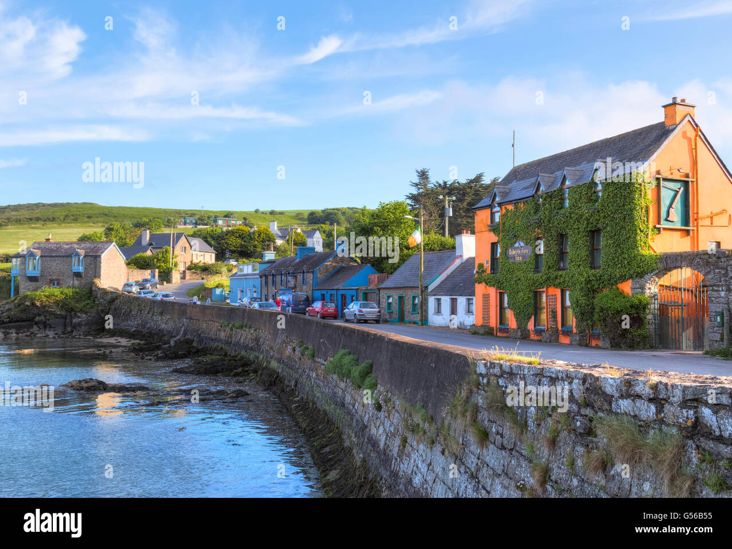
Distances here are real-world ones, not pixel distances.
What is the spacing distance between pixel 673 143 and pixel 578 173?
12.5 feet

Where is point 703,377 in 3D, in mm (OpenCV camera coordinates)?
(3117, 952, 5298)

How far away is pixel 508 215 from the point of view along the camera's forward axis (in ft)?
96.3

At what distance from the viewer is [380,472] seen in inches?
435

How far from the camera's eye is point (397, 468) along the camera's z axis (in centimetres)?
1034

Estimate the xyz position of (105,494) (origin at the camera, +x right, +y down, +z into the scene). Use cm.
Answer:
(-572, 483, 1267)

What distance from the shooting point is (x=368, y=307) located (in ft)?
137

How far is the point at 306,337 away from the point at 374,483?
12.2 m

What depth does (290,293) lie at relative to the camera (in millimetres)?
58058

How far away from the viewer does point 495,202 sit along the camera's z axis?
101 feet

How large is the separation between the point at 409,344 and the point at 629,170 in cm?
1550

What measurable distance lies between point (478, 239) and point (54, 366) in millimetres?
26523

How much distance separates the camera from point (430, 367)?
397 inches

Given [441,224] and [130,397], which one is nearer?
[130,397]

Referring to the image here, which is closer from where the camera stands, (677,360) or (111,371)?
(677,360)

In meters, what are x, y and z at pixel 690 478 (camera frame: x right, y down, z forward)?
(2.61, 1.63, 4.60)

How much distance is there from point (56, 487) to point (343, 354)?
771 cm

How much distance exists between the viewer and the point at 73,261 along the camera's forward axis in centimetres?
6850

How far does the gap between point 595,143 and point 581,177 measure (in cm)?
316

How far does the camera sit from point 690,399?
475 centimetres
